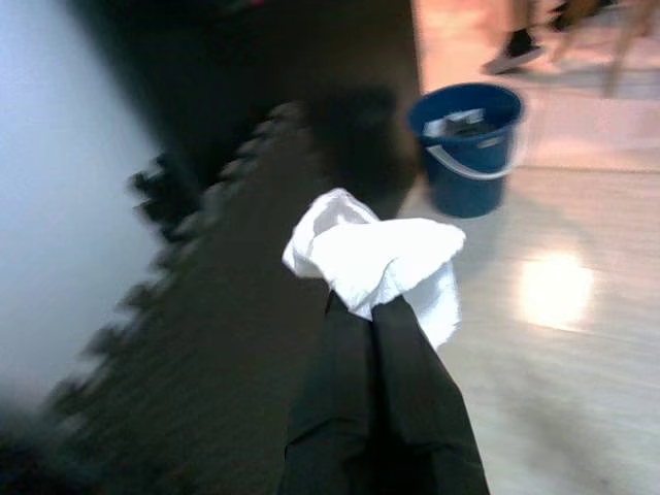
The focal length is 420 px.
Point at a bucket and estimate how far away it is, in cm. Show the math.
Location: (468, 167)
Endpoints: (421, 151), (520, 149)
Size in the image = √((520 − 421)² + (151 − 149)²) = 99 px
True size ≈ 26.4 cm
Distance from the camera = focal length × true size / size in the image = 420 × 26.4 / 99 = 112.0 cm
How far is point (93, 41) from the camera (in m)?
0.501
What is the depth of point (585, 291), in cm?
93.6
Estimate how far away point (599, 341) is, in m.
0.859
